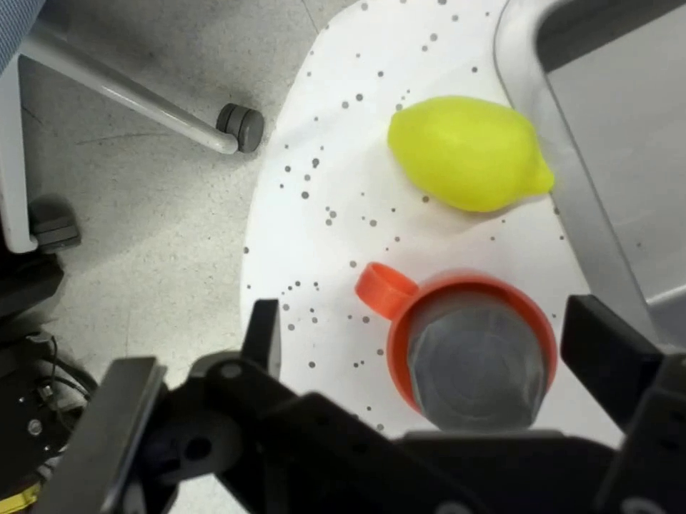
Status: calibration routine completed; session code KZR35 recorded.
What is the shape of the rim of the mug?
The rim of the mug is round.
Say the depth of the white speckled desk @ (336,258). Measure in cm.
22.7
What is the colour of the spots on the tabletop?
The spots on the tabletop are grey.
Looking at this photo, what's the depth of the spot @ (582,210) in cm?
19.7
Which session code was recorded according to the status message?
The recorded session code is KZR35.
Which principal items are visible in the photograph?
A lemon, a mug, a spotted table, a grey tray-like container, casters and gripper jaws.
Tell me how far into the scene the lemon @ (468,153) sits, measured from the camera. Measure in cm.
17.6
